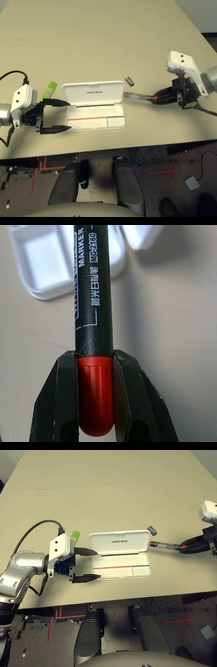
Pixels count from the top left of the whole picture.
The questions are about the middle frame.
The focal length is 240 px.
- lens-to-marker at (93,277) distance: 4.8 in
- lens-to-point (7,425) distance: 7.3 in
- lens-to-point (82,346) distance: 4.5 in
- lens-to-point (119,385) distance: 3.9 in
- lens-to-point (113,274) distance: 7.9 in
